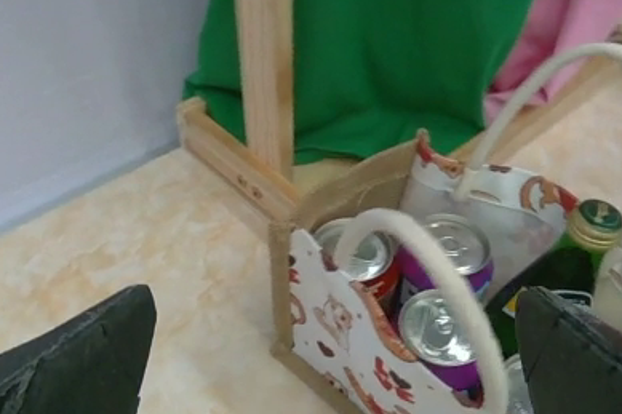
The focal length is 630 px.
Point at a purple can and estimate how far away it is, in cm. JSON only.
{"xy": [430, 333], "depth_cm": 36.6}
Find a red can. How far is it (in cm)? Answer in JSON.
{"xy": [374, 269], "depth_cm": 39.6}
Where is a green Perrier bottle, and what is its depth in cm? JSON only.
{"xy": [566, 269], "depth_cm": 36.1}
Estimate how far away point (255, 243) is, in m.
0.558
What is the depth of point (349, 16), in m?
0.520
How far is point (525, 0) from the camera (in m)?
0.482
